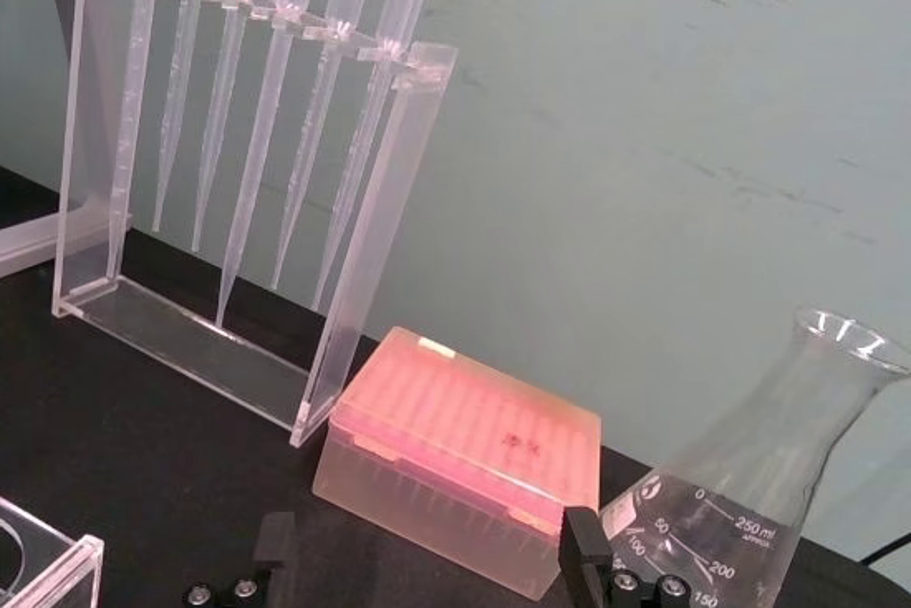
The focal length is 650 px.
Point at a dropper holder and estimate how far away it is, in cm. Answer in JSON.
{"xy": [146, 310], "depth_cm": 36.1}
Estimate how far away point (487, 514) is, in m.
0.266
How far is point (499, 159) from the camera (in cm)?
63.5
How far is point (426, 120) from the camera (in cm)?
26.8
